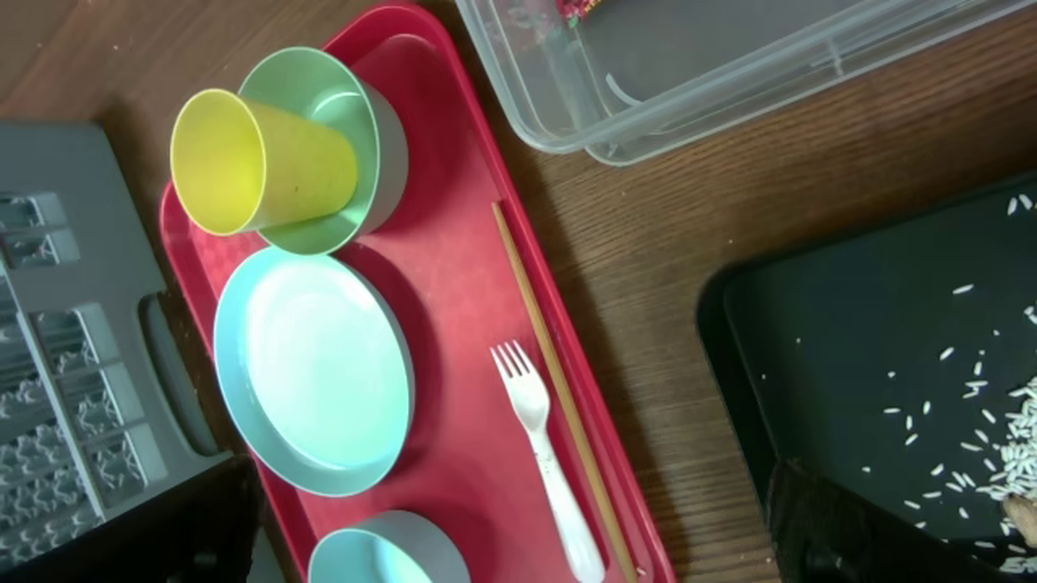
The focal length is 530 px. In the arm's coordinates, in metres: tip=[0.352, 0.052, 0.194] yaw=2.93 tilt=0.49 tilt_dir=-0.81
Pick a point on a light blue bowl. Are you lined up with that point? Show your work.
Light blue bowl: pixel (409, 556)
Going straight down, the gripper lands at: (669, 301)
Gap right in the image ~ -0.144 m
Gap up in the image ~ -0.170 m
Image right, in the arm's axes = (cos(yaw), sin(yaw)) = (cos(2.93), sin(2.93)) = (-0.978, 0.210)
Image up, in the arm's axes = (-sin(yaw), cos(yaw)) = (-0.210, -0.978)
Move = gap right * image right + gap up * image up = -0.144 * (-0.978, 0.210) + (-0.170) * (-0.210, -0.978) = (0.177, 0.136) m
Goal = tip + move = (0.352, 0.052) + (0.177, 0.136) = (0.529, 0.188) m
Length of the move = sqrt(0.177**2 + 0.136**2) = 0.223 m
Lined up (within 0.02 m)? 0.223 >= 0.02, so no
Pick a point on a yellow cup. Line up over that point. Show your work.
Yellow cup: pixel (264, 164)
Going straight down, the gripper lands at: (669, 301)
Gap right in the image ~ -0.188 m
Gap up in the image ~ 0.068 m
Image right, in the arm's axes = (cos(yaw), sin(yaw)) = (cos(2.93), sin(2.93)) = (-0.978, 0.210)
Image up, in the arm's axes = (-sin(yaw), cos(yaw)) = (-0.210, -0.978)
Move = gap right * image right + gap up * image up = -0.188 * (-0.978, 0.210) + 0.068 * (-0.210, -0.978) = (0.170, -0.106) m
Goal = tip + move = (0.352, 0.052) + (0.170, -0.106) = (0.522, -0.054) m
Length of the move = sqrt(0.170**2 + (-0.106)**2) = 0.200 m
Lined up before moving (within 0.02 m)? 0.200 >= 0.02, so no
